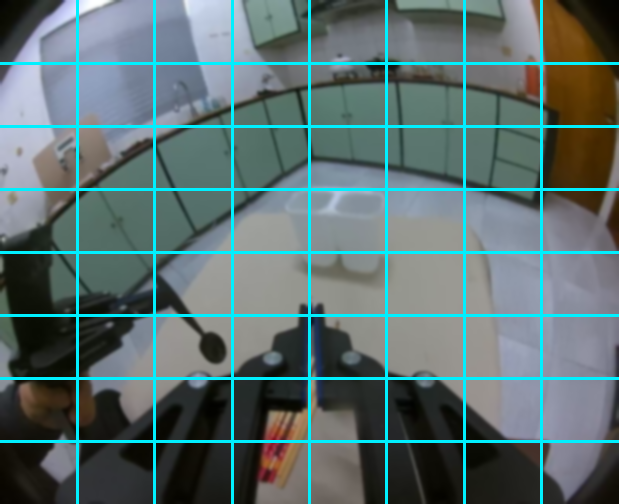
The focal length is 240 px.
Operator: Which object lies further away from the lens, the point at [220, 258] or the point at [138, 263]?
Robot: point at [138, 263]
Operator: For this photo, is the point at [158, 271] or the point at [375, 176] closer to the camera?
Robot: point at [158, 271]
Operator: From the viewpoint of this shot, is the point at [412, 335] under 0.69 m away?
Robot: Yes
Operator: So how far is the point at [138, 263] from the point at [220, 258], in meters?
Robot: 1.18
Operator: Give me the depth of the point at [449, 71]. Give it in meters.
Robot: 1.30
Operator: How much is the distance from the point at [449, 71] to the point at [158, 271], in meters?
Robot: 2.77
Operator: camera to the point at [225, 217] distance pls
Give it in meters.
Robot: 1.74
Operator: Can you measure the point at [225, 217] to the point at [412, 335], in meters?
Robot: 1.69
